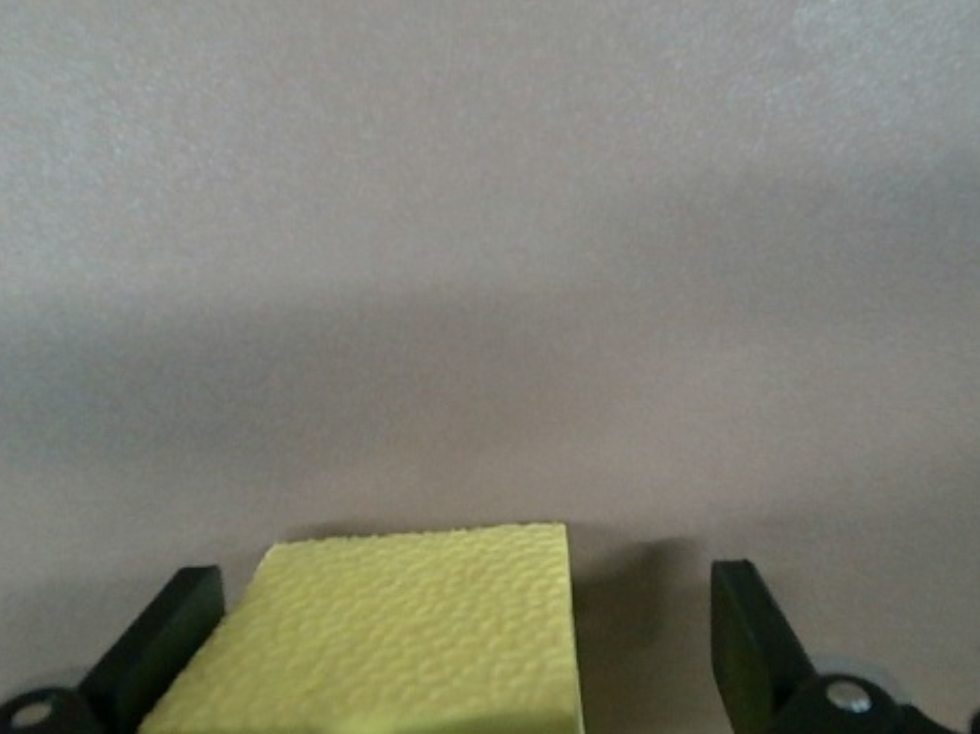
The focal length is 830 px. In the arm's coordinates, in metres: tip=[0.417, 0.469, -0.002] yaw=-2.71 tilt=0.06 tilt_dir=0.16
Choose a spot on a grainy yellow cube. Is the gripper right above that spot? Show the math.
Grainy yellow cube: pixel (385, 651)
Where the gripper would land: (471, 572)
Offset right in the picture ≈ -0.009 m
Offset up in the picture ≈ 0.006 m, after correcting for the viewing angle (in raw pixels, the point is below the landing spot)
Picture right, in the arm's axes = (cos(yaw), sin(yaw)) = (cos(-2.71), sin(-2.71)) = (-0.908, -0.418)
Picture up, in the arm's axes = (-sin(yaw), cos(yaw)) = (0.418, -0.908)
Move = offset right · picture right + offset up · picture up = -0.009 · (-0.908, -0.418) + 0.006 · (0.418, -0.908) = (0.011, -0.002) m
Target = tip + move = (0.417, 0.469) + (0.011, -0.002) = (0.428, 0.467) m
Distance to move = √(0.011² + (-0.002)²) = 0.011 m
Lined up (within 0.02 m)? 0.011 < 0.02, so yes
